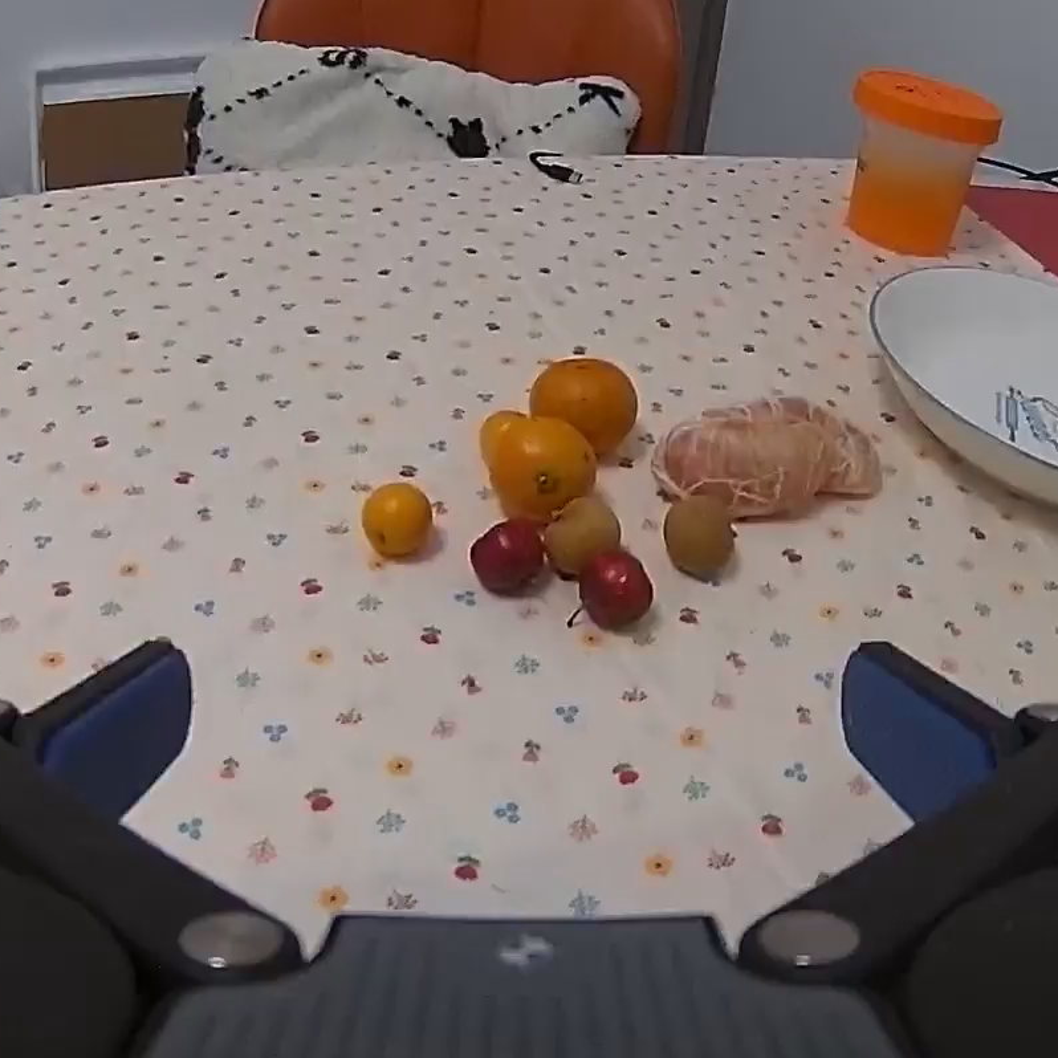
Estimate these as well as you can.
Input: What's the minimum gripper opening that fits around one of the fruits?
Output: approximately 3.8 cm
